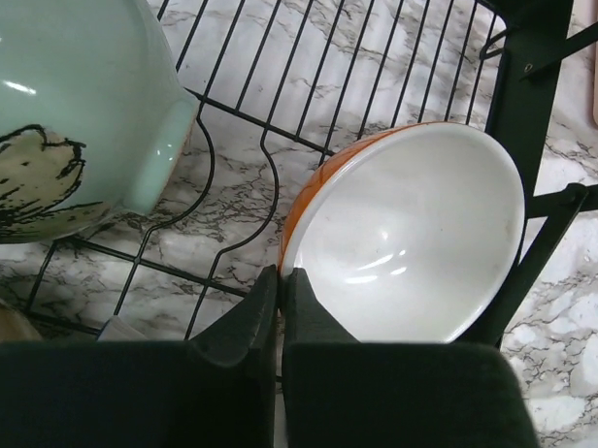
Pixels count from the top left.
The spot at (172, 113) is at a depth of 5 inches.
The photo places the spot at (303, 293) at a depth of 5 inches.
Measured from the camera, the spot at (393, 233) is 8 inches away.
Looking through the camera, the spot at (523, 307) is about 11 inches away.
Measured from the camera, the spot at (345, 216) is 7 inches away.
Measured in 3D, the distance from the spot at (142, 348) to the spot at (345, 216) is 6 inches.
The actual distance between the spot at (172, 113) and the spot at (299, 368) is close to 5 inches.
